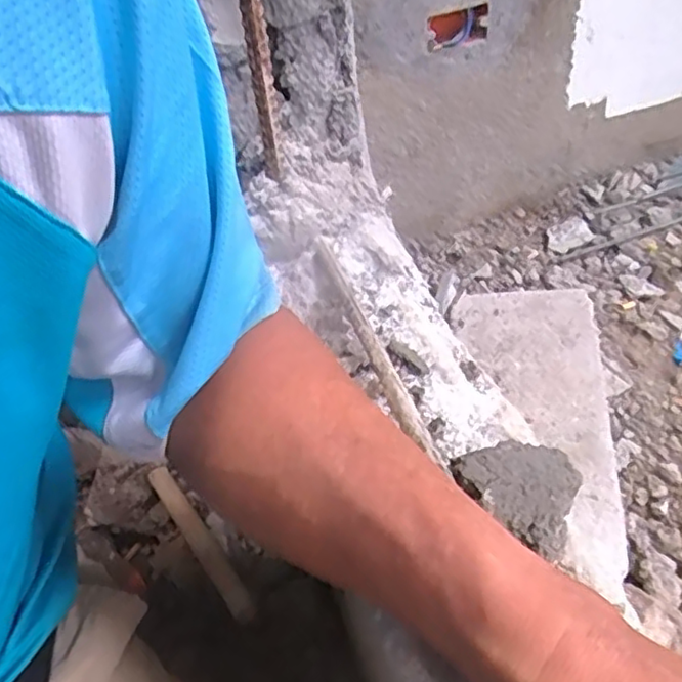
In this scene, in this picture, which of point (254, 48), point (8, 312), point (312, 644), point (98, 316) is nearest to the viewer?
point (8, 312)

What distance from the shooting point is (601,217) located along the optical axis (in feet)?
3.763

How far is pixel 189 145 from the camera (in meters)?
0.268

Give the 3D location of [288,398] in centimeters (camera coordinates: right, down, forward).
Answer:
(-2.4, 2.6, 30.0)

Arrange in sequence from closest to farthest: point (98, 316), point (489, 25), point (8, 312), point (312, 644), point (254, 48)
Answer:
1. point (8, 312)
2. point (98, 316)
3. point (254, 48)
4. point (312, 644)
5. point (489, 25)

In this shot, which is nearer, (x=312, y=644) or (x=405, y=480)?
(x=405, y=480)

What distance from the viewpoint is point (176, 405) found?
0.304m

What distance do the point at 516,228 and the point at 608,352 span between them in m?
0.308

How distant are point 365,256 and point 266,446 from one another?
199mm

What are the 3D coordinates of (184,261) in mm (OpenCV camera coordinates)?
(-68, -34, 285)

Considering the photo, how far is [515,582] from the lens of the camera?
22.5 cm

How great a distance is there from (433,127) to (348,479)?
899mm

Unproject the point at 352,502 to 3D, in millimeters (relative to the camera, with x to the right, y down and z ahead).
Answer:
(5, 65, 265)

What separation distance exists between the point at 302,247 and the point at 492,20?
73.5cm

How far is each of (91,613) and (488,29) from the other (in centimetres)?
95.1

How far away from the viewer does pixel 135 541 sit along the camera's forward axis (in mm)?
801

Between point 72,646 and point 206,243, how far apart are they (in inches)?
11.47

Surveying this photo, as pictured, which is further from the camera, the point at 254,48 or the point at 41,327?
the point at 254,48

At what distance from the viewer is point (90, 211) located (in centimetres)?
22.2

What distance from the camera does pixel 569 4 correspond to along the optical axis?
101.5cm

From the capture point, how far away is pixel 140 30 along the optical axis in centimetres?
21.7

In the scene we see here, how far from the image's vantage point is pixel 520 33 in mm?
1019

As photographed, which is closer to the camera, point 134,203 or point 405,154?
point 134,203
